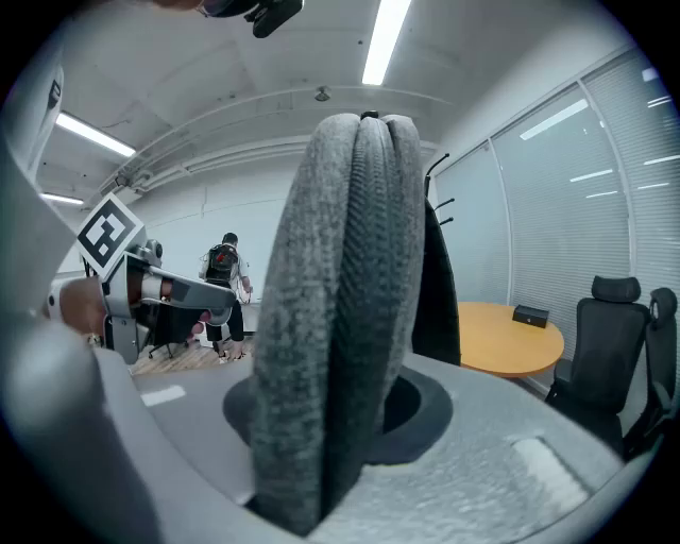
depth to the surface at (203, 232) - 83.4 inches.
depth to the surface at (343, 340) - 2.2 inches.
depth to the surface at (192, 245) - 83.5 inches.
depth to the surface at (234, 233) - 84.8 inches.
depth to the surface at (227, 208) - 83.3 inches.
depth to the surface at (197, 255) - 84.2 inches.
